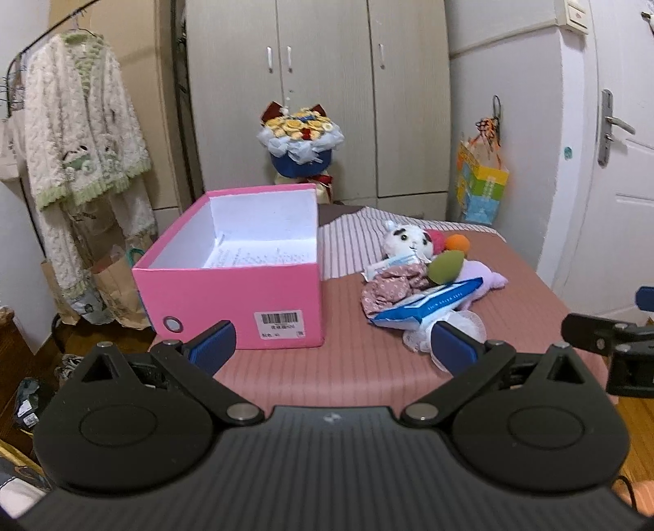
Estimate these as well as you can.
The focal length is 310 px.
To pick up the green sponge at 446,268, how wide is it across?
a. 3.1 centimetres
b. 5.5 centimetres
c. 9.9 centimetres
b
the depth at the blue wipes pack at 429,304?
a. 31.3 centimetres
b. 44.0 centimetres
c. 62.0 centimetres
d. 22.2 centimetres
a
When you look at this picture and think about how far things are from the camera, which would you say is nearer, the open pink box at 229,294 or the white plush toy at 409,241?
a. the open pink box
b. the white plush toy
a
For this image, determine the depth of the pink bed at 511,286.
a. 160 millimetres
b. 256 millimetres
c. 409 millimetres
c
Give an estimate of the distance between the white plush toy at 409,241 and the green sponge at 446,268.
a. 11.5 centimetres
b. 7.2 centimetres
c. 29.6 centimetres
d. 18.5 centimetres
b
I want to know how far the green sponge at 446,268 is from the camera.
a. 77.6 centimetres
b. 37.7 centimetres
b
